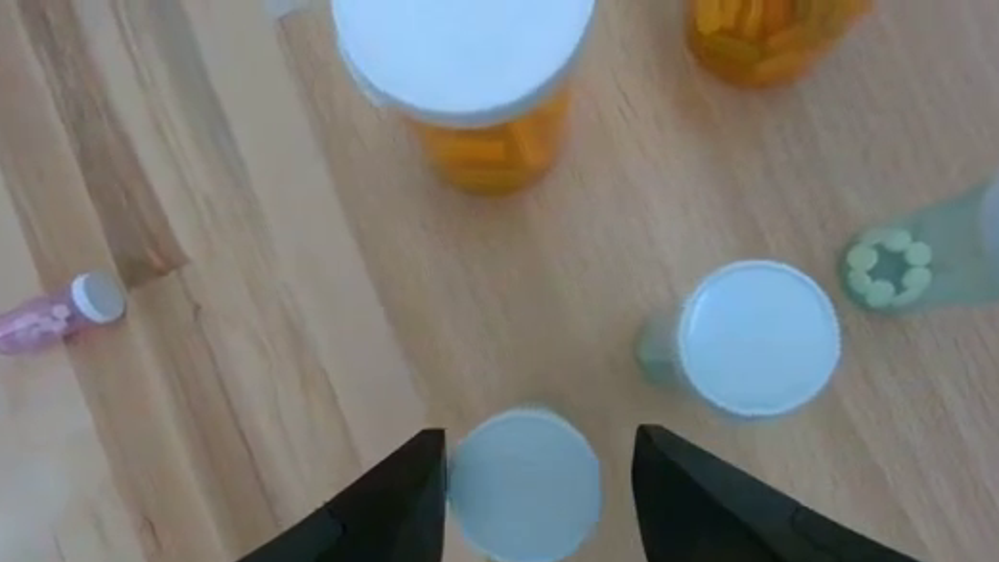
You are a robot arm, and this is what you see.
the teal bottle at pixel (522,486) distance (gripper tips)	1.0 cm
